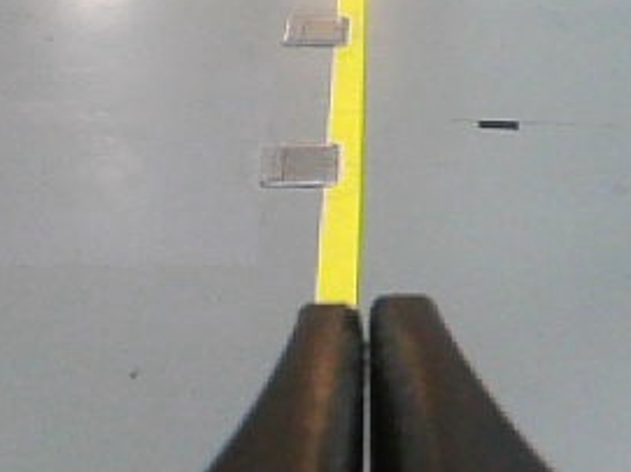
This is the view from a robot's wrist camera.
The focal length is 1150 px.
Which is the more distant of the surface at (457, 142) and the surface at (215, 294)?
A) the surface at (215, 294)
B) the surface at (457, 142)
B
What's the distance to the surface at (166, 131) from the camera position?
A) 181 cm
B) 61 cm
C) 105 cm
A
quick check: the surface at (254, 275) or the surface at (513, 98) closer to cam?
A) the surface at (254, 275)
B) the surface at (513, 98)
A
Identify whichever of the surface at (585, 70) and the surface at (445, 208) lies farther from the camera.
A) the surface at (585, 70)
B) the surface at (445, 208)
A
